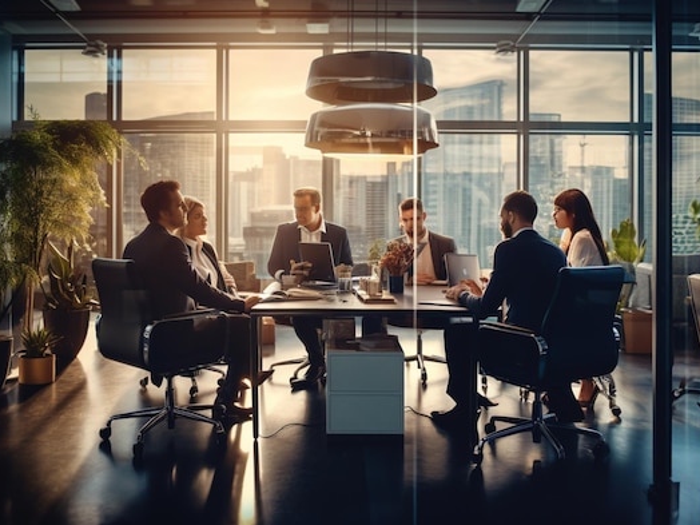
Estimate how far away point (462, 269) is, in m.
4.84
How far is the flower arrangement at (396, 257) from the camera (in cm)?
480.9
